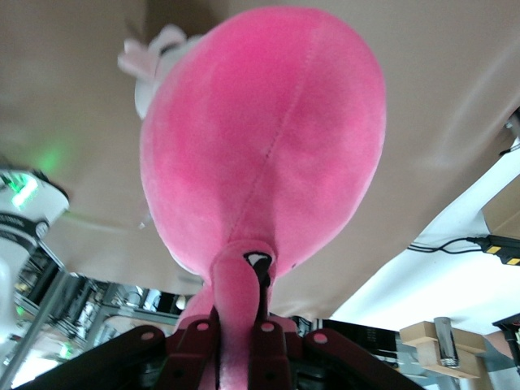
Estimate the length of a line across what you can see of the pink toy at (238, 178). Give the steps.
Physical span ≈ 11.3 cm
Endpoints: (144, 120), (333, 237)
Apparent span = √((333 − 144)² + (237 − 120)²) = 222 px
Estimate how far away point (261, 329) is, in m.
0.12
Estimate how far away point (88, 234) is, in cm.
108.5
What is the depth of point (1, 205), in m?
0.77
